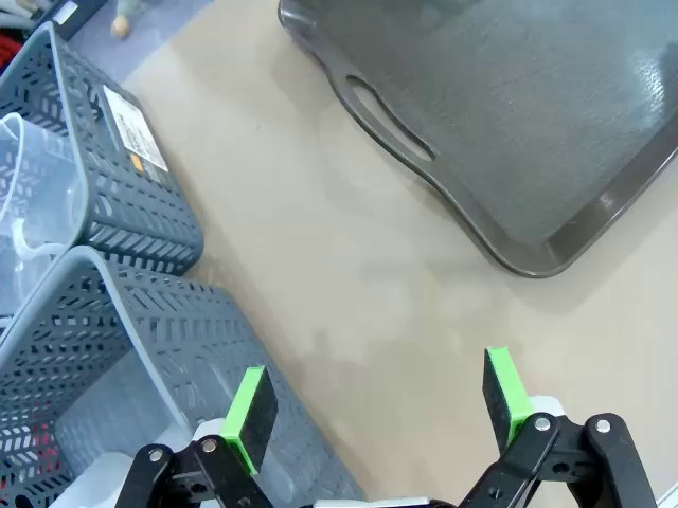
Which is closer to where the photo was taken from, the surface at (283, 115) or the surface at (470, 184)?
Answer: The surface at (470, 184)
Range to the surface at (569, 384), in millimeters?
Answer: Approximately 212 millimeters
How far apart, point to point, are the surface at (283, 115) and the surface at (470, 184), in millimeters?
Answer: Approximately 147 millimeters
How far away does the surface at (644, 167) sit from the point where this was shot, in millimeters?
Answer: Approximately 196 millimeters
What's the range from the camera to the surface at (527, 280), in millimeters?
Answer: Approximately 227 millimeters
